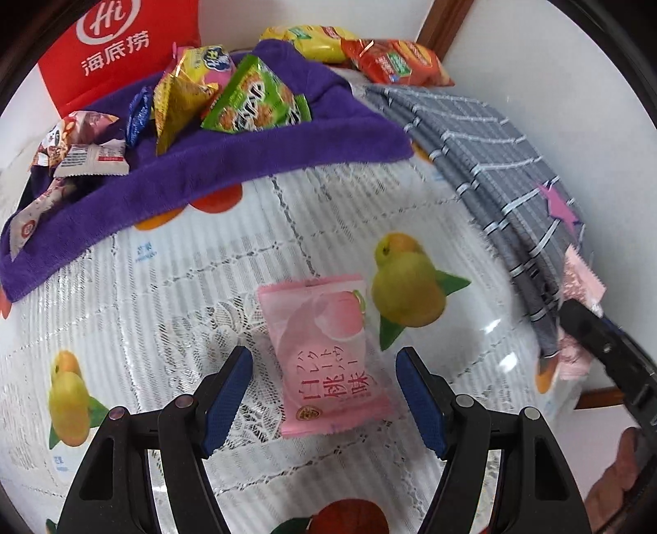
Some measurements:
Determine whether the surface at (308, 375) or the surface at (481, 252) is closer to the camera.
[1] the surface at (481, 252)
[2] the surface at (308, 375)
2
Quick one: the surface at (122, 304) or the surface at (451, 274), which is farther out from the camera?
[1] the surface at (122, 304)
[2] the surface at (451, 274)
2
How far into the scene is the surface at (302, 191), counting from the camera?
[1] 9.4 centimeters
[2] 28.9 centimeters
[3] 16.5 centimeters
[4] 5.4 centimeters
3
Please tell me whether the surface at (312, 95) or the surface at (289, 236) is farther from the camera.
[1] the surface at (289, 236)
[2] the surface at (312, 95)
2
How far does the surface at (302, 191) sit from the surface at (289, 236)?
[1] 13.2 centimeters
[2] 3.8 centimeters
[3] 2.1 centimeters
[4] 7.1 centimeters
2
